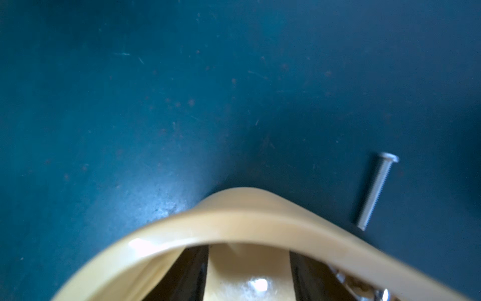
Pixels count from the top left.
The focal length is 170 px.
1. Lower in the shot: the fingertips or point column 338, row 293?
point column 338, row 293
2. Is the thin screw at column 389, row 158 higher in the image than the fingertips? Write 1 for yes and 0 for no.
1
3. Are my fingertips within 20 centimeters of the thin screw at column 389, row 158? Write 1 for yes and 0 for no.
1
